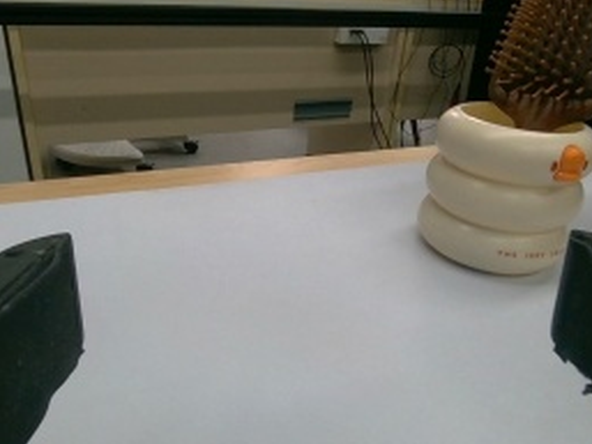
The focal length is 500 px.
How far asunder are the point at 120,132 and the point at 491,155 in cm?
129.0

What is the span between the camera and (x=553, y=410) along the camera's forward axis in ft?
0.797

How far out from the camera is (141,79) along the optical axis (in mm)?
1369

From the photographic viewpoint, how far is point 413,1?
1.491 metres

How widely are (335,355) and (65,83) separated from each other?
4.204ft

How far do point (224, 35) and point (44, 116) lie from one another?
54.2 cm

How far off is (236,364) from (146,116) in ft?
4.277

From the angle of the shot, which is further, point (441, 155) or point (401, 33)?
point (401, 33)

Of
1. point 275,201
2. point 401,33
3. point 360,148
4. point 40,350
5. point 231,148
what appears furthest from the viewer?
point 231,148

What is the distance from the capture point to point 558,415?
24.1cm

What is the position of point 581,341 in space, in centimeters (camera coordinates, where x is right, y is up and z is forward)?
(4.9, -2.1, 8.9)

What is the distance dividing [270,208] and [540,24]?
234 millimetres

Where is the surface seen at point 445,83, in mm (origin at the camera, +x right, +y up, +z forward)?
(513, 477, 1758)

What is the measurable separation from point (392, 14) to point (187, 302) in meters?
1.152

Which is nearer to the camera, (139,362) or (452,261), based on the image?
(139,362)

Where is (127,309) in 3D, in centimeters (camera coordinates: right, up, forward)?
(-9.7, -5.0, 28.2)

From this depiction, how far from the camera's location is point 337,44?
5.110 feet

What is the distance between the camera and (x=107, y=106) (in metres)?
1.366

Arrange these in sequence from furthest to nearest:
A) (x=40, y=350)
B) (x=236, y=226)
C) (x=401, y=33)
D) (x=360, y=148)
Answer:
1. (x=360, y=148)
2. (x=401, y=33)
3. (x=236, y=226)
4. (x=40, y=350)

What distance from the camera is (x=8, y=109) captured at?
4.015ft

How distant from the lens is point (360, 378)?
251mm

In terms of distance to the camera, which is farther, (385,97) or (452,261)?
(385,97)

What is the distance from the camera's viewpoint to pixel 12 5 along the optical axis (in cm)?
89.6
